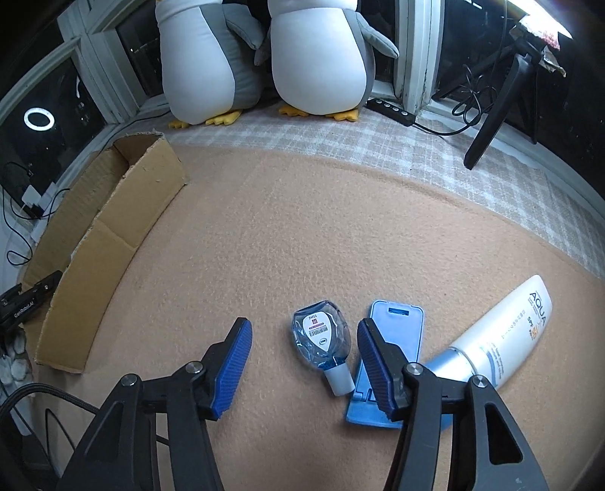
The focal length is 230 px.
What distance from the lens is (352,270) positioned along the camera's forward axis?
15.5 cm

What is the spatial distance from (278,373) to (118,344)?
14.8 centimetres

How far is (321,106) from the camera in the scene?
0.23 m

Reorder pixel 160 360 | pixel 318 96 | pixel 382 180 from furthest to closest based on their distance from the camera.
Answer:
pixel 318 96, pixel 382 180, pixel 160 360

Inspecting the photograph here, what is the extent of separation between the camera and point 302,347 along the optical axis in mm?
124

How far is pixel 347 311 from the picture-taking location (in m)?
0.14

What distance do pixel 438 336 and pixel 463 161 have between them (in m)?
0.19

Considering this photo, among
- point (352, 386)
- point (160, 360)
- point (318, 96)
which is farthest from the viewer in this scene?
point (318, 96)

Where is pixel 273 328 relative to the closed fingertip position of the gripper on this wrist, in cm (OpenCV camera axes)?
(-2.1, 0.5, 1.5)

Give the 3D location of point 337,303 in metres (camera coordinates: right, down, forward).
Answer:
(0.021, 0.026, 0.146)

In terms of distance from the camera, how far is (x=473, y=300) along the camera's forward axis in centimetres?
13.3

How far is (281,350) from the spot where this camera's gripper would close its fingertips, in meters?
0.03

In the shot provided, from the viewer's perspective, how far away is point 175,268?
174mm

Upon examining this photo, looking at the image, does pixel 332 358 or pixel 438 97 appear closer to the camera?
pixel 332 358

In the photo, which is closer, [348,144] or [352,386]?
[352,386]

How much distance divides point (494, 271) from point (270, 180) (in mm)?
209

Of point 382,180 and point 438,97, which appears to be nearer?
point 382,180

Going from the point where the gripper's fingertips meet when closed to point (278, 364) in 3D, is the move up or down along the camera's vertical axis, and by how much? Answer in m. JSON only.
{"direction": "down", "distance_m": 0.026}

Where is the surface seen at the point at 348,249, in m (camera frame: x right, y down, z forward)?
(0.031, -0.009, 0.162)

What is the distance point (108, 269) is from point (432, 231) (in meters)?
0.28

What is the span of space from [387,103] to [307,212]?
8.39 inches

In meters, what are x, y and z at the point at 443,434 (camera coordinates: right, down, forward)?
(0.088, 0.108, 0.096)

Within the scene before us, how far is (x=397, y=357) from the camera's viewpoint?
81 millimetres

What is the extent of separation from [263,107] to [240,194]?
0.19 metres

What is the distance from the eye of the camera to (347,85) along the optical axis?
0.648ft

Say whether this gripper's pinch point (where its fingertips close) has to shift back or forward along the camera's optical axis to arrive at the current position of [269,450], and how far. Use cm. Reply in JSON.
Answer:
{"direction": "back", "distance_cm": 2.2}

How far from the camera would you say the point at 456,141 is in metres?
0.21
